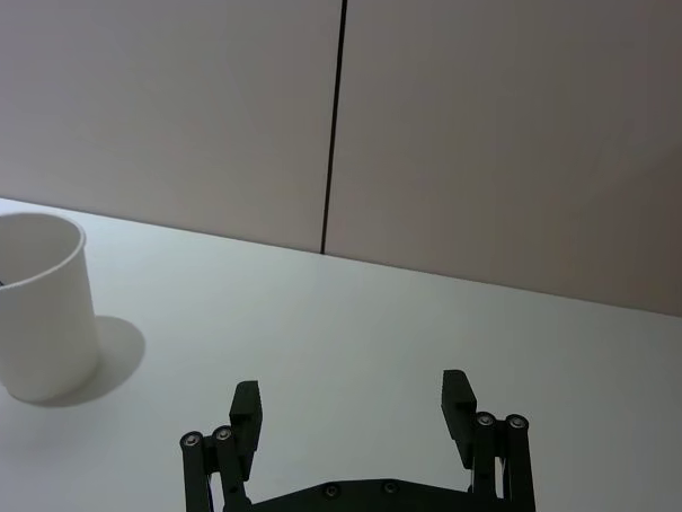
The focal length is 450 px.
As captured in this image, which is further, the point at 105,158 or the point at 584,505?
the point at 105,158

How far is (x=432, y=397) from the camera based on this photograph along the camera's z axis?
14.34 inches

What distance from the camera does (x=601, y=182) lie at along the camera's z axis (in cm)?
38.0

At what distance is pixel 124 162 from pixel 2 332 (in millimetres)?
238

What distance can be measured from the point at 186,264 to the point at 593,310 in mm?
425

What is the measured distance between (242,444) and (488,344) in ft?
1.03

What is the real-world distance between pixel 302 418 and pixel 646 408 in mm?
297

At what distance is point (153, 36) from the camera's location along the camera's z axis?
0.38 meters

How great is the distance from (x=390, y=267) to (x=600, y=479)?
0.26m

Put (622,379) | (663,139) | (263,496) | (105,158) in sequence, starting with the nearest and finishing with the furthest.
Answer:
(263,496) → (663,139) → (622,379) → (105,158)

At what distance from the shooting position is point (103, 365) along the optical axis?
13.95 inches

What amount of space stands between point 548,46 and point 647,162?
0.428ft

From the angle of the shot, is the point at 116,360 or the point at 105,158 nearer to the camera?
the point at 116,360

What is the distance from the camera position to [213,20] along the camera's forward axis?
1.200 feet

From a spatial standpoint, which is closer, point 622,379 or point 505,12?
point 505,12

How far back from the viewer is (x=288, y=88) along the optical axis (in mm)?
387

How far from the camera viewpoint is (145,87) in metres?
0.41

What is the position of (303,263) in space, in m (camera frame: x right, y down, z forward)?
(-0.040, 0.008, 0.475)

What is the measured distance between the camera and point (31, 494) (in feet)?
0.92

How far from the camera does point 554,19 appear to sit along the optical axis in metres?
0.32

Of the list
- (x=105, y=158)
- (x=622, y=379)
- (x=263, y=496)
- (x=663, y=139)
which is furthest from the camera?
(x=105, y=158)

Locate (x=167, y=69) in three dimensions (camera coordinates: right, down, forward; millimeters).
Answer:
(-156, -167, 397)

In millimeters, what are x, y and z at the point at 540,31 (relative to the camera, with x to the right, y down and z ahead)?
(147, -166, 325)
